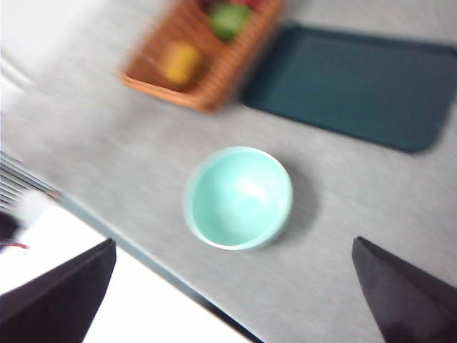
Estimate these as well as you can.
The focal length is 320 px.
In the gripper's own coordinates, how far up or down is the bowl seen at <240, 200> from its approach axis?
Down 4.2 in.

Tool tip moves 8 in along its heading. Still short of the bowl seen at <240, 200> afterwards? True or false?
True.

